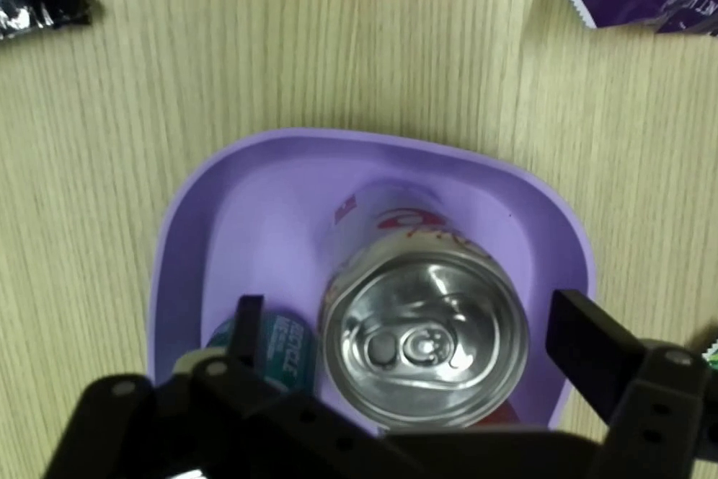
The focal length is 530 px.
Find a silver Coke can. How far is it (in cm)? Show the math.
Position in the image: (423, 323)
Opposite edges: (321, 304), (521, 304)
Span in pixels = 521 - 321 = 200 px
Physical span ≈ 5.3 cm
Distance = focal length × physical span / span in pixels = 530 × 5.3 / 200 = 14.0 cm
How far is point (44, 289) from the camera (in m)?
0.261
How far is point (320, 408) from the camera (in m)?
0.091
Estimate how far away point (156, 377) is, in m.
0.238
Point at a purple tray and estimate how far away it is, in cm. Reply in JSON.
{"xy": [247, 222], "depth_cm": 24.2}
